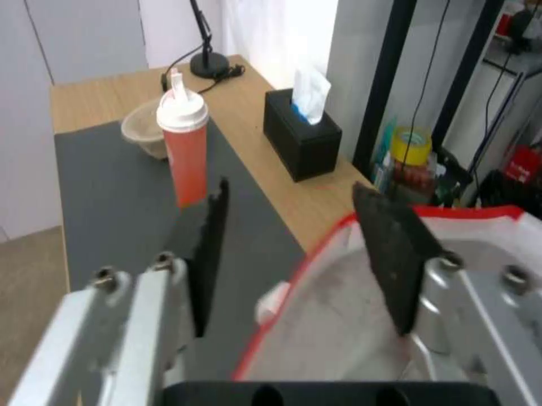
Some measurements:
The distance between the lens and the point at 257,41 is 1060 mm.
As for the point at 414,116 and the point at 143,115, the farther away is the point at 414,116.
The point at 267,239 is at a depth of 569 mm.
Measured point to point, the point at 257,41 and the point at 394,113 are 565 mm apart.
